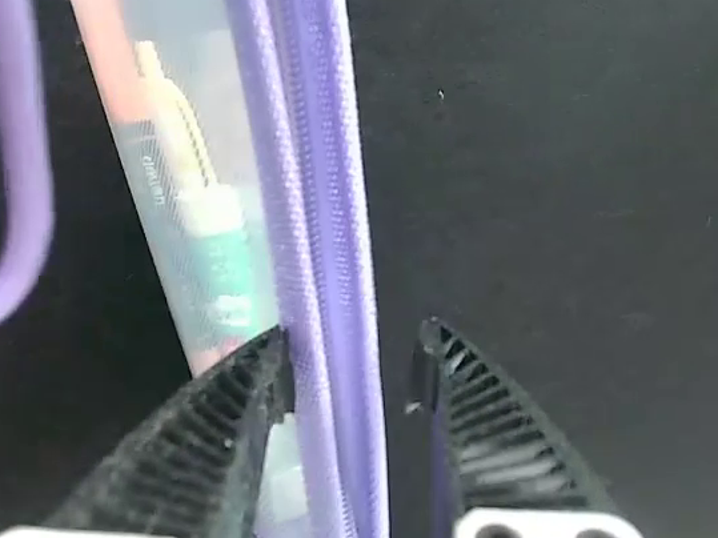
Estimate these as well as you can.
1. Which has the larger distance to the camera, pixel (400, 51) or pixel (15, 49)?
Pixel (400, 51)
2. I need to know if pixel (656, 328) is closer than 80 cm to the camera.
Yes
3. Estimate the real-world distance between pixel (53, 444) and pixel (100, 135). (Unit: centimetres)
About 11.8 cm
4. What's the depth to pixel (665, 445), in centimetres?
About 36.2 cm
5. What is the distance between pixel (400, 51) and pixel (656, 328), measured point to point, in centimetres?
About 21.7 cm
